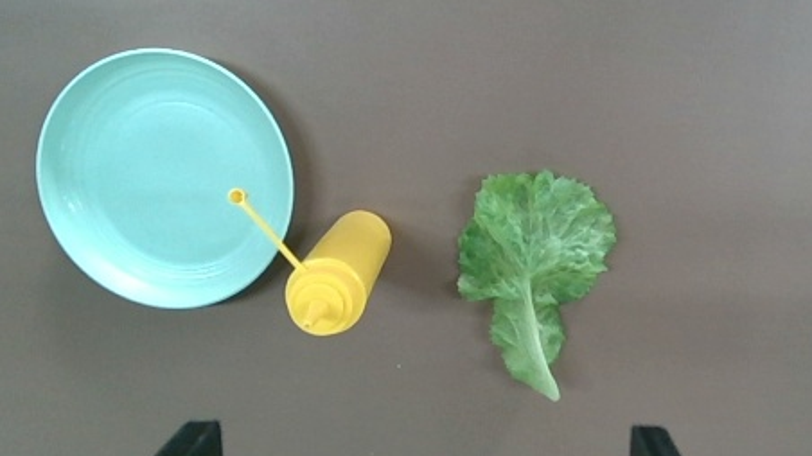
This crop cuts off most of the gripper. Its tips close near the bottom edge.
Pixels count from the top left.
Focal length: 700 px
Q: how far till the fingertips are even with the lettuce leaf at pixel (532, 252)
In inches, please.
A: 14.1 in.
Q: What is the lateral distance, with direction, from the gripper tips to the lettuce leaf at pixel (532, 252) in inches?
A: 2.2 in to the right.
